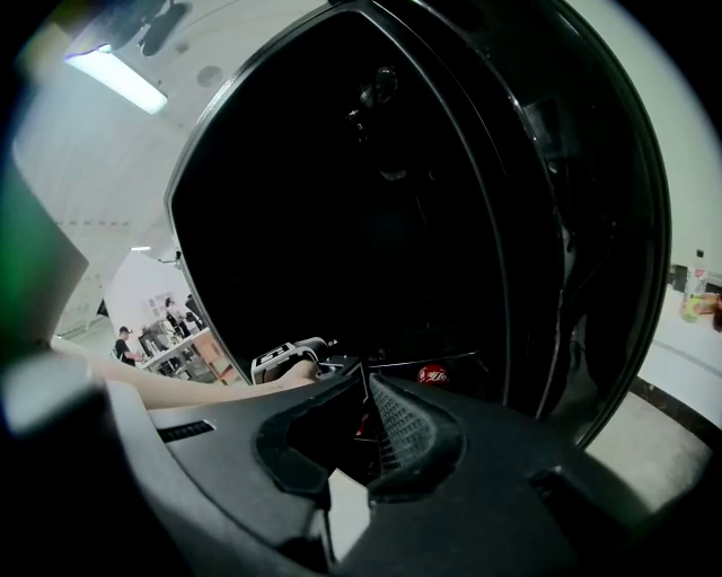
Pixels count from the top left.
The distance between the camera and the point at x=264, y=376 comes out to 18.2cm.
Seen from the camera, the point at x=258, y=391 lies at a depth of 14.0cm.
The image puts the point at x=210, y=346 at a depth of 161.1cm.
